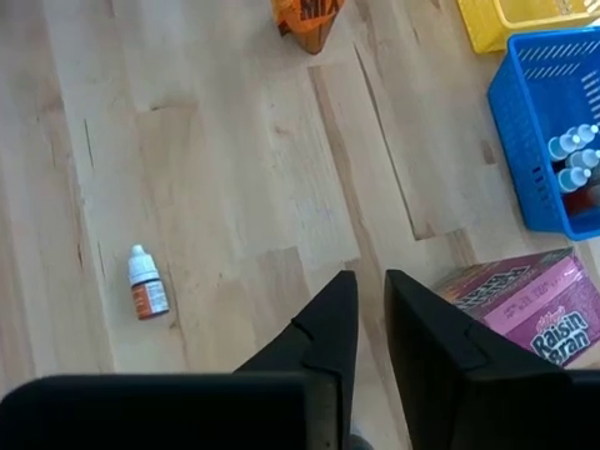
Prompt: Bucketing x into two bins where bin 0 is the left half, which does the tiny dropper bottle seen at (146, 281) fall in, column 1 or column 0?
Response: column 0

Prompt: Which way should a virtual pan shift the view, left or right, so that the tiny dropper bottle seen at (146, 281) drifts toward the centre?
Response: left

